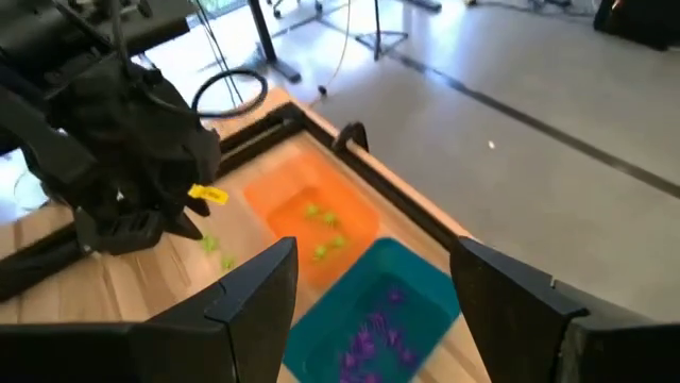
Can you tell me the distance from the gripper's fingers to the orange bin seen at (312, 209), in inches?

It's 17.6 inches.

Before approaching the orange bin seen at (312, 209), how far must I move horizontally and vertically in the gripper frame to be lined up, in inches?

Go 2.6 inches to the left and 6.5 inches down.

